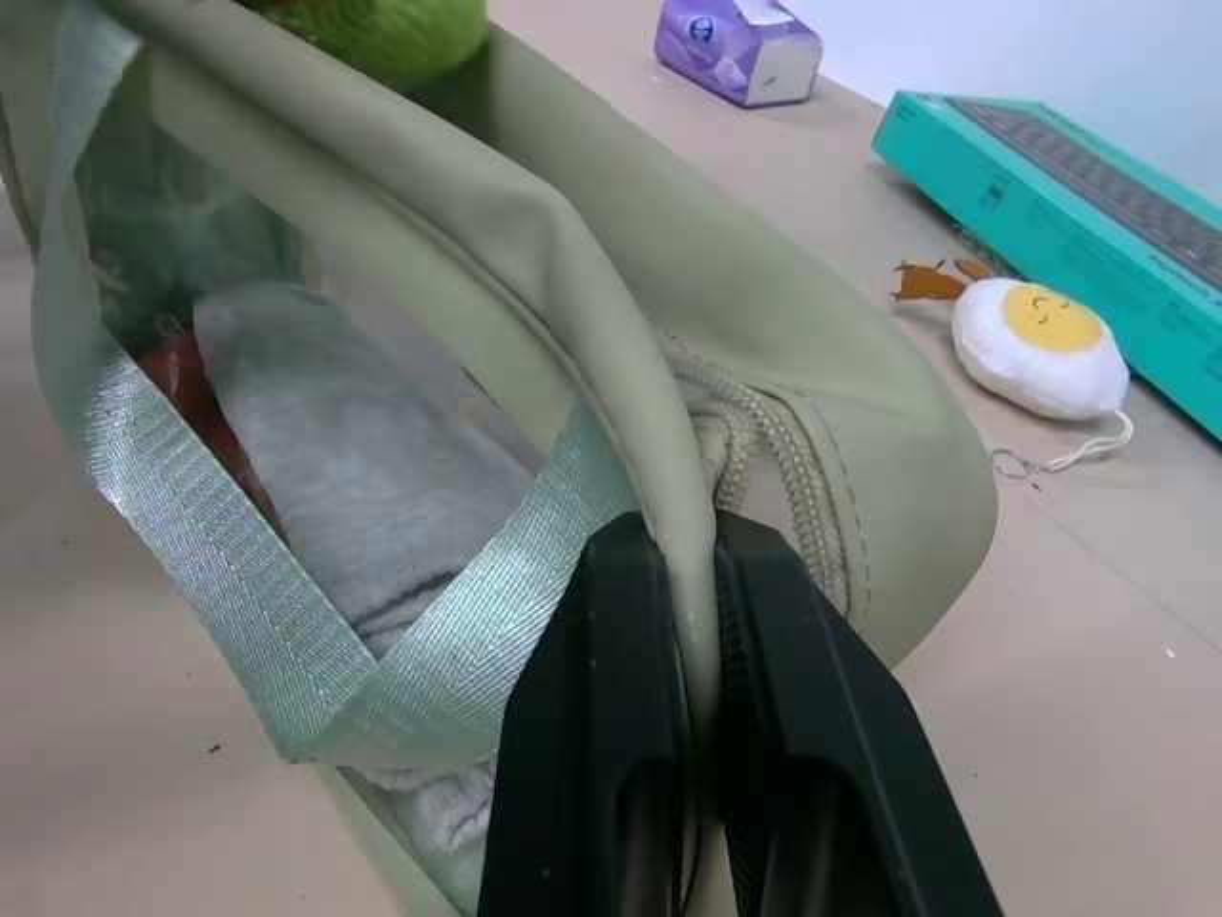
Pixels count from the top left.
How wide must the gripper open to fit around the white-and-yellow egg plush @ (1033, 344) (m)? 0.058 m
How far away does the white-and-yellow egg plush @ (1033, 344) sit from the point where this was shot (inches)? 14.2 in
